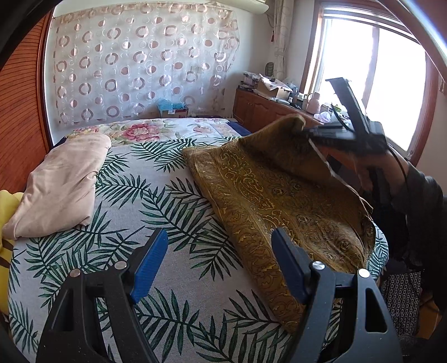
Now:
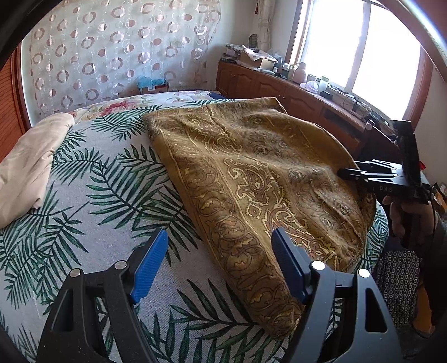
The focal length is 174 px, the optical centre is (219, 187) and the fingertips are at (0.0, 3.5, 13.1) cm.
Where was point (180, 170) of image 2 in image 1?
[219, 209]
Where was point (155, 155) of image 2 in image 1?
[200, 190]
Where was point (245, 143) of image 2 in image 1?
[266, 185]
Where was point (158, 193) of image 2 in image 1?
[209, 223]
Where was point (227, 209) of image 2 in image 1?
[257, 241]
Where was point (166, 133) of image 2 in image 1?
[201, 170]
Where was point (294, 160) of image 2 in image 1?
[304, 201]
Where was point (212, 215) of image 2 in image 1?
[246, 247]
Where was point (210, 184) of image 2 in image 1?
[244, 222]
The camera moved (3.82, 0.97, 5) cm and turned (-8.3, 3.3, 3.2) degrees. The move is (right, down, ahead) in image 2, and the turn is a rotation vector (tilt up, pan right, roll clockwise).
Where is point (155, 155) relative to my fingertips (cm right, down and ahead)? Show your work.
Same point in image 1: (200, 190)
Lens distortion: too large to triangulate
Estimated depth: about 21.2 cm
Right of the camera: about -8.3 cm
Down from the camera: about -4.1 cm
Offset = (right, down, depth) - fingertips = (-8.3, -4.1, 21.2) - (0.0, 3.5, 13.1) = (-8.3, -7.6, 8.1) cm
Between the fingers? no
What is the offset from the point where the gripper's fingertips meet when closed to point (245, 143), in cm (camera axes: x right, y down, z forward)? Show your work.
Same point in image 1: (266, 185)
Lens distortion: small
Without the rotation = (266, 185) rotated by (8.3, -3.3, -3.2) degrees = (255, 157)
Shift in y = 157 - 143 = 14 px
Pixels from centre = 157 - 187 = -30 px
Depth = (focal length * move down - pixels from centre * move ahead) / shift = (174 * 0.97 - (-30) * 5) / 14 = (168.78 - (-150)) / 14 = 318.78 / 14 = 22.8 cm
Right of the camera: about 3.6 cm
Down from the camera: about -6.0 cm
Offset = (right, down, depth) - fingertips = (3.6, -6.0, 22.8) - (0.0, 3.5, 13.1) = (3.6, -9.5, 9.7) cm
Between the fingers? no
